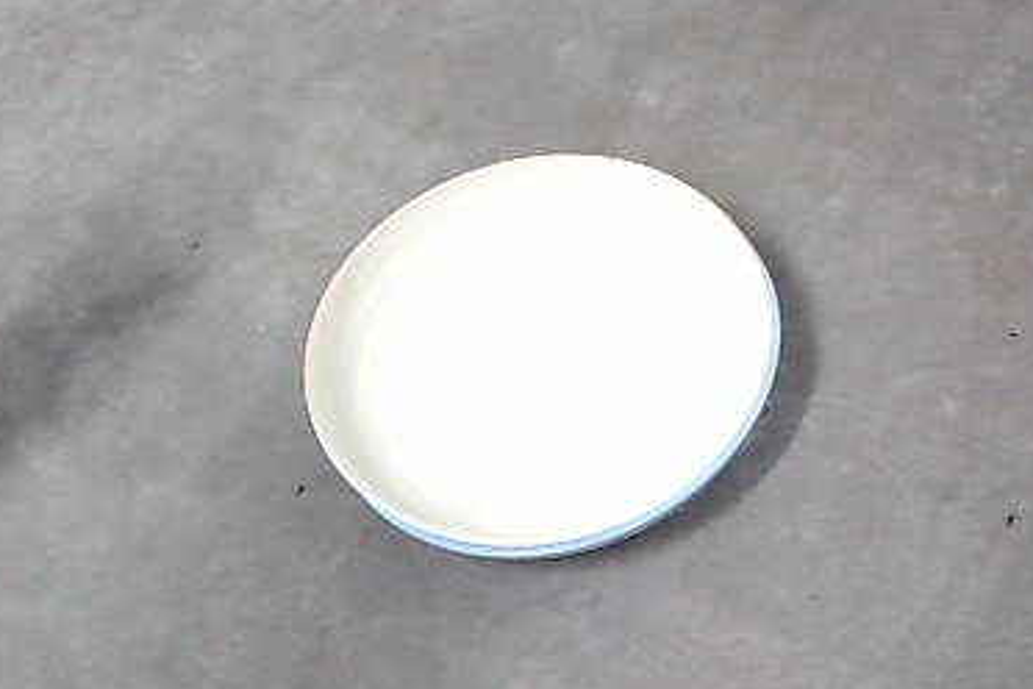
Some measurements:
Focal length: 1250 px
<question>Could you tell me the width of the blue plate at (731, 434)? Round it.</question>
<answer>20 centimetres.</answer>
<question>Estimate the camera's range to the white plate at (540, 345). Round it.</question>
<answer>55 centimetres.</answer>
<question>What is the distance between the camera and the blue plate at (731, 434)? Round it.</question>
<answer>50 centimetres.</answer>
